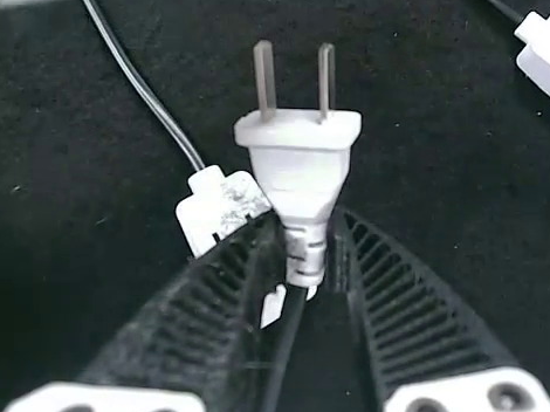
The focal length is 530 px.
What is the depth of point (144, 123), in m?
0.195
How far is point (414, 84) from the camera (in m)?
0.212
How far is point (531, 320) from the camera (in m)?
0.204
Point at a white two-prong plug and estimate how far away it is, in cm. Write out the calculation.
Pixel: (300, 146)
Opposite edges: (248, 149), (347, 173)
Size in the image = sqrt((347 - 248)**2 + (173 - 149)**2) = 102 px
True size ~ 2.3 cm
Distance from the camera = focal length * true size / size in the image = 530 * 2.3 / 102 = 12.0 cm
